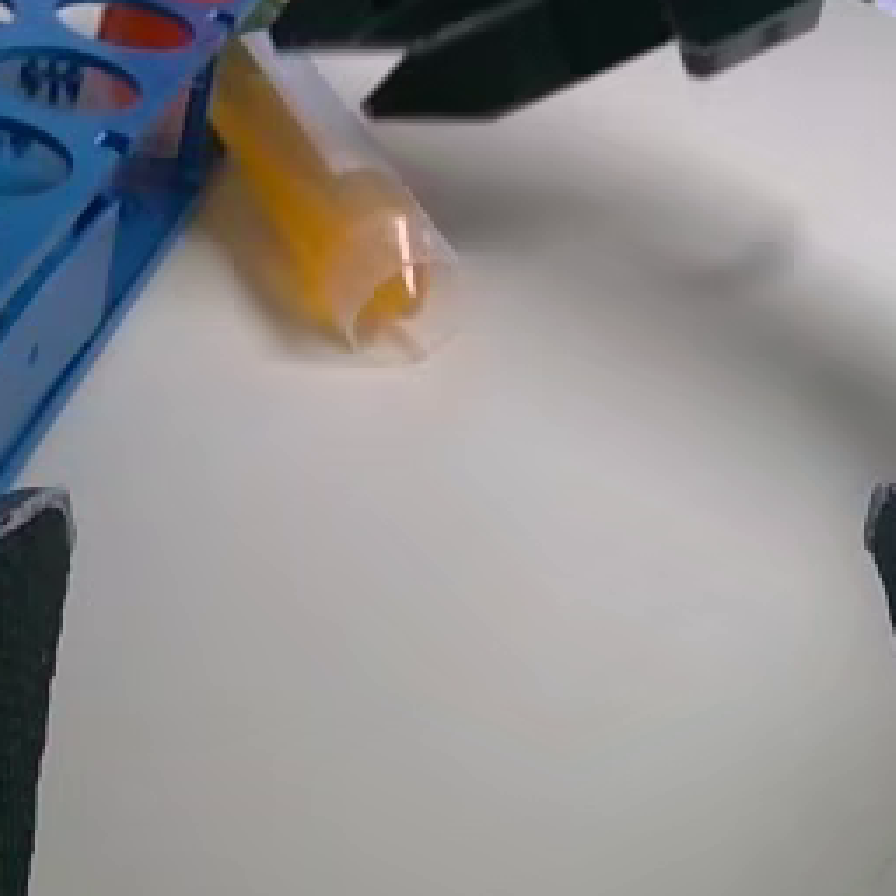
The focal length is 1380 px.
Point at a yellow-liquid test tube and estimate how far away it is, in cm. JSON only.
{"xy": [351, 253], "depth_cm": 28.5}
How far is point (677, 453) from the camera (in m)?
0.292
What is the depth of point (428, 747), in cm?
21.0
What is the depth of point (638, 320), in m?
0.334
